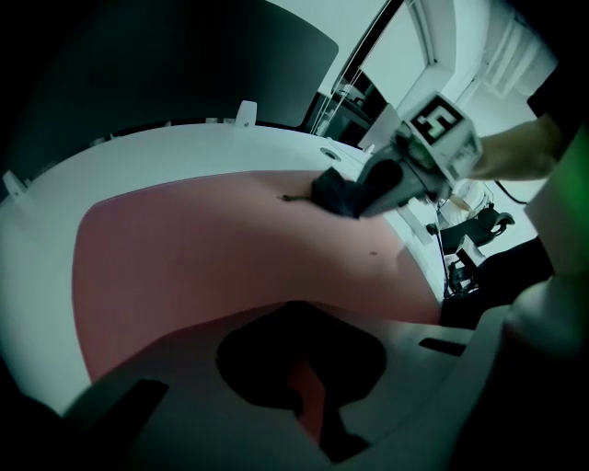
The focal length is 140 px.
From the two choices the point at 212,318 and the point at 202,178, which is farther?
the point at 202,178

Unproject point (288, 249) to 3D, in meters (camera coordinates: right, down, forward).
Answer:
(-0.005, 0.013, 0.133)

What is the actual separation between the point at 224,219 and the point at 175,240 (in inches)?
1.83

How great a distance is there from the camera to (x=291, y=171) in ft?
0.689

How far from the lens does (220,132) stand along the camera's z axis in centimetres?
19.8

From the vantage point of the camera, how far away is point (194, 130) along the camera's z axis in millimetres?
177

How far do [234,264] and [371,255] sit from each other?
0.563 feet

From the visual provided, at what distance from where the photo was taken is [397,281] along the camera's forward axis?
0.171m

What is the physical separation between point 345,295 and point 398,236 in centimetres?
20.9

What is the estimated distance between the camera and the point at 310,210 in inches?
6.94

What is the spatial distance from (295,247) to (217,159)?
158 millimetres

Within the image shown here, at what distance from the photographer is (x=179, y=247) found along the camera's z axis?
0.093 m

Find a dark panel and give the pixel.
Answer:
(185, 63)

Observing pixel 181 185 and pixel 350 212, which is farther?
pixel 350 212

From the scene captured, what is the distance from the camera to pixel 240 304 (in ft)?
0.351

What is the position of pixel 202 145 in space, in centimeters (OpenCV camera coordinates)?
(-13.6, -13.5, 16.4)

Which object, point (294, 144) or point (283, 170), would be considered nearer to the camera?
point (283, 170)

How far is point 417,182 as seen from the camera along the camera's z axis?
0.134 metres
